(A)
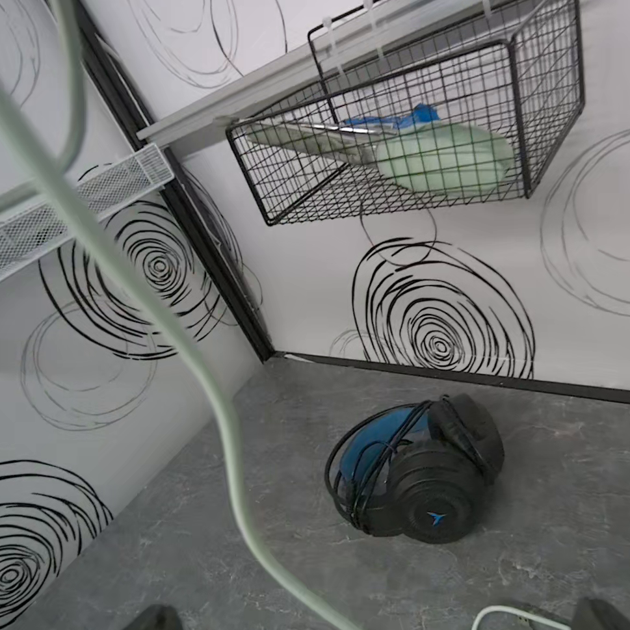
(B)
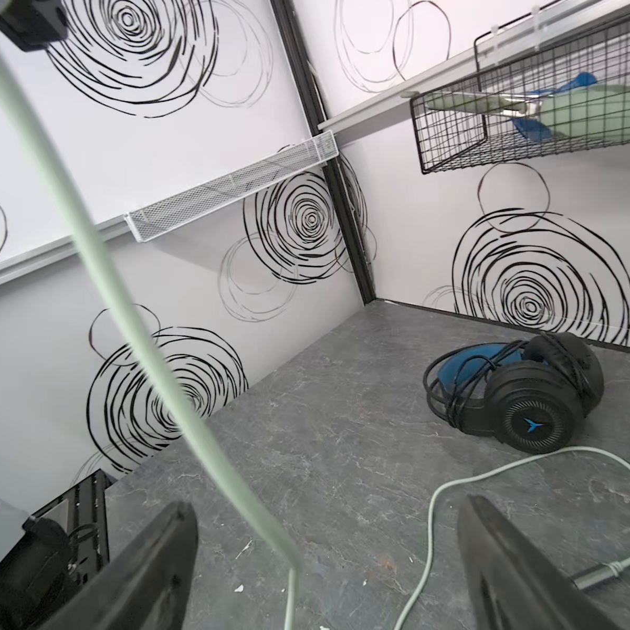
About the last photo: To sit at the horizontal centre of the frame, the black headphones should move left.
